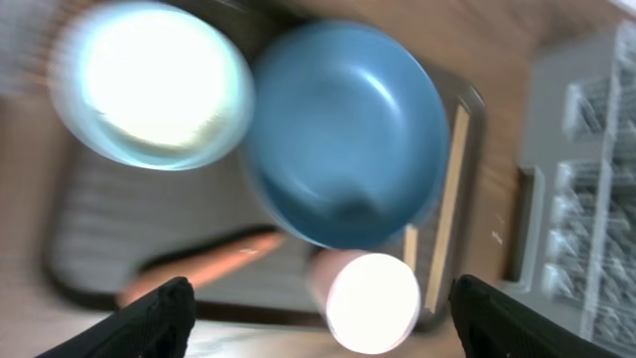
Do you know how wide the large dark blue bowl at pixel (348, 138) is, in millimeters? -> Somewhere near 192 millimeters.
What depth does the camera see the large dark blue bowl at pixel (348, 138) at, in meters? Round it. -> The depth is 0.34 meters.
